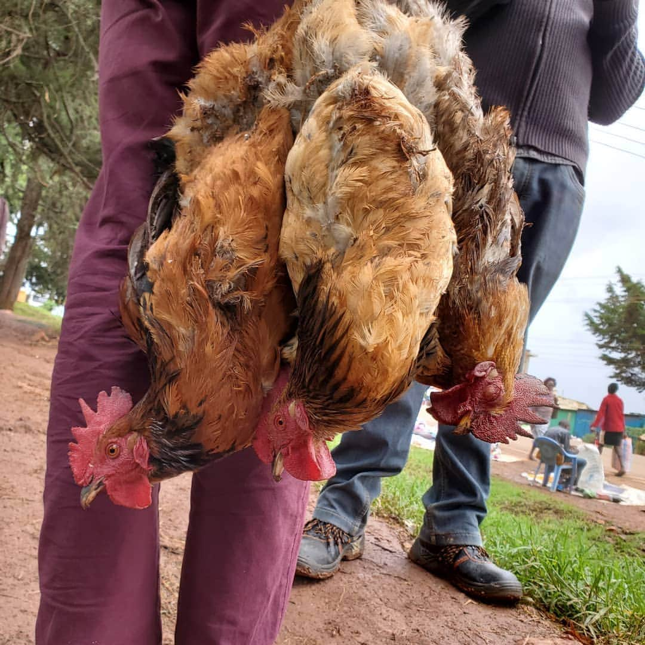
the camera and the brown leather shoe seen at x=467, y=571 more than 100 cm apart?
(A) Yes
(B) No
A

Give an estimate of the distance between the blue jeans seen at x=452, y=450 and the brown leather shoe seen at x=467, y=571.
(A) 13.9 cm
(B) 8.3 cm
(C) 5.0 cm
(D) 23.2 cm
D

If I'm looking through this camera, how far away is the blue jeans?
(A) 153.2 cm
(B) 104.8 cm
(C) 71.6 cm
A

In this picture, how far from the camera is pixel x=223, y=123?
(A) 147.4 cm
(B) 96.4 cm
B

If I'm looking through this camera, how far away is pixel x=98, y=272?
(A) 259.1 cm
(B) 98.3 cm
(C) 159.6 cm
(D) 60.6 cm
B

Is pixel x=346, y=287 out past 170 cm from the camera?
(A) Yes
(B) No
B

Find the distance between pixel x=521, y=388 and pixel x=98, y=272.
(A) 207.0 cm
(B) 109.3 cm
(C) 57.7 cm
C

